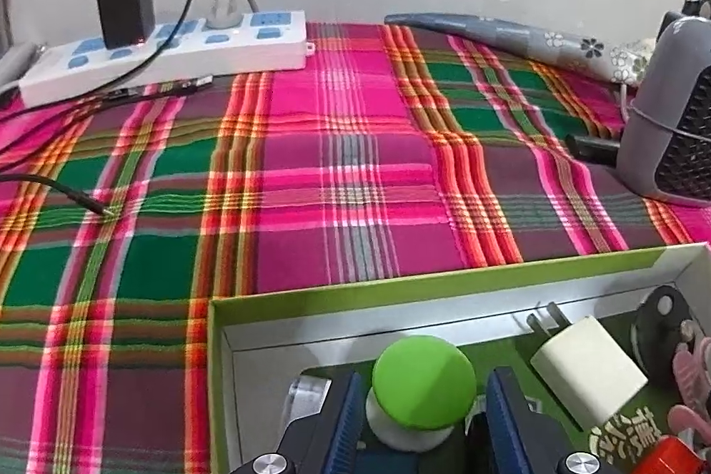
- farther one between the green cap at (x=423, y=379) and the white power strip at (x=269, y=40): The white power strip
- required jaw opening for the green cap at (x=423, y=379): 33 mm
